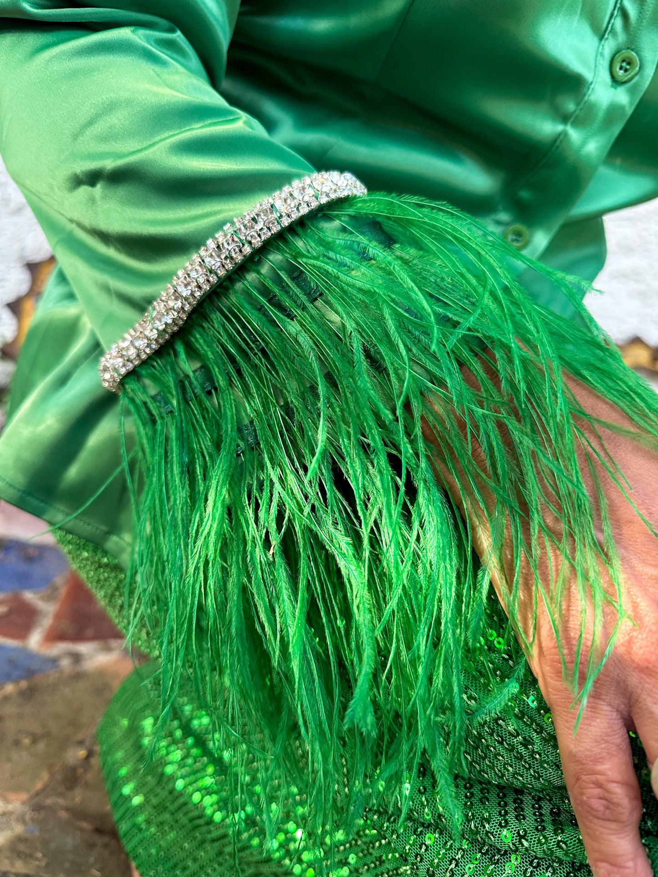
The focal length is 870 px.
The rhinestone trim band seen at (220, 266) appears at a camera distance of 26.3 cm.
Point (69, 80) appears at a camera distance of 26.8 cm.
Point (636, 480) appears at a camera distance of 26.4 cm.
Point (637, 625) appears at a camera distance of 25.2 cm.
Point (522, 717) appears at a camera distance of 27.9 cm.
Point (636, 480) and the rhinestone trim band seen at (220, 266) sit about 14.2 cm from each other.
